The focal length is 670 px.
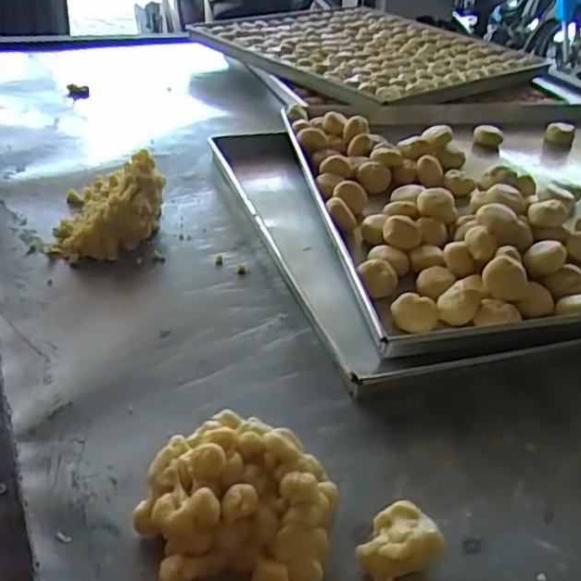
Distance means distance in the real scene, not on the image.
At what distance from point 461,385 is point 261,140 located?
493mm

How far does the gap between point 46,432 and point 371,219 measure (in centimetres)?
39.0

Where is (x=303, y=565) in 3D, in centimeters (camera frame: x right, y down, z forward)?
(0.8, 16.3, 40.0)

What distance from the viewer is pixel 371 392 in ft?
1.798

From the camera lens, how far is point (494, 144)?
918 millimetres

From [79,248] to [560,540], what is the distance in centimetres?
50.3

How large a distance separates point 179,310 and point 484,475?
0.298 m

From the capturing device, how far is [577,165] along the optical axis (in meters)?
0.901

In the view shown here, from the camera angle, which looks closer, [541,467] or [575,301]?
[541,467]

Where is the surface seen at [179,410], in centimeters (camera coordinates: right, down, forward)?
(-8.7, 9.3, 52.5)

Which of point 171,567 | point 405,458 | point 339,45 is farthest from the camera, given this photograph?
point 339,45

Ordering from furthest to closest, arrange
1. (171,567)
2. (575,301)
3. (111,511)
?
1. (575,301)
2. (111,511)
3. (171,567)

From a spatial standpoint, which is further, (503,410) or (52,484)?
(503,410)

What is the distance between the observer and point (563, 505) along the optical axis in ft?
1.574

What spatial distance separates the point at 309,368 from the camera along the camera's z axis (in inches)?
22.74

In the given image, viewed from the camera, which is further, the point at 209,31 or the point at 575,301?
the point at 209,31

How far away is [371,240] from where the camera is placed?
699mm

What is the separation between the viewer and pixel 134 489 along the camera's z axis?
0.457 m

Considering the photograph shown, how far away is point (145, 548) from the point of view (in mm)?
422

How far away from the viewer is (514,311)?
595 mm

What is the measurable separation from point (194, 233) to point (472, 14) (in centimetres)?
137.9

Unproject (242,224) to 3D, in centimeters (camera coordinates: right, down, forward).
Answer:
(-5.5, -7.5, 75.8)

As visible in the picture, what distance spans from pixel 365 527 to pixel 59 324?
1.056 feet
